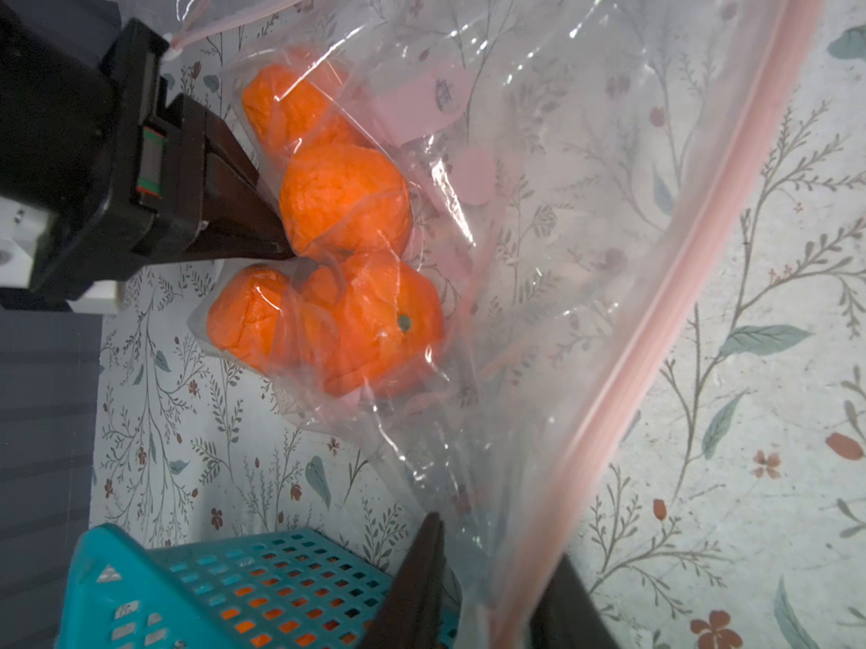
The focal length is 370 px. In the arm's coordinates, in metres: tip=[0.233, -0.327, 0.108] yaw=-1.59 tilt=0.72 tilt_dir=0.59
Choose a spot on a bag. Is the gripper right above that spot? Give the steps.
Bag: pixel (549, 269)
Spot straight below the gripper: (569, 452)
Gap right in the picture ≈ -0.008 m
Gap up in the picture ≈ 0.086 m
Picture right, in the arm's axes = (cos(yaw), sin(yaw)) = (cos(-1.59), sin(-1.59)) = (-0.019, -1.000)
Picture up, in the arm's axes = (-sin(yaw), cos(yaw)) = (1.000, -0.019)
Move = gap right * picture right + gap up * picture up = -0.008 * (-0.019, -1.000) + 0.086 * (1.000, -0.019) = (0.086, 0.006) m
Goal = tip + move = (0.233, -0.327) + (0.086, 0.006) = (0.319, -0.321) m
Distance to move = sqrt(0.086^2 + 0.006^2) = 0.086 m
Lined up (within 0.02 m)? 0.086 >= 0.02, so no
